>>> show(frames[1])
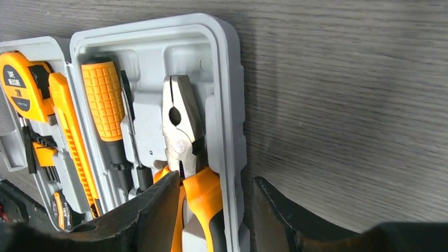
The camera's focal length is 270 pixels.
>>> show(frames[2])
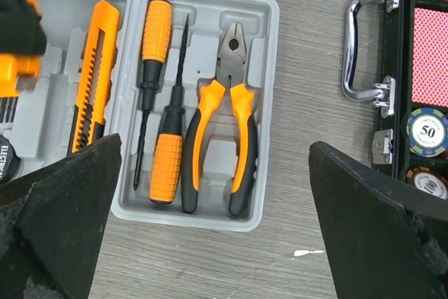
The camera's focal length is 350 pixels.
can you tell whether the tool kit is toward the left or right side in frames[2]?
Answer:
left
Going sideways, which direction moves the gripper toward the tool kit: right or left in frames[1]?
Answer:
left
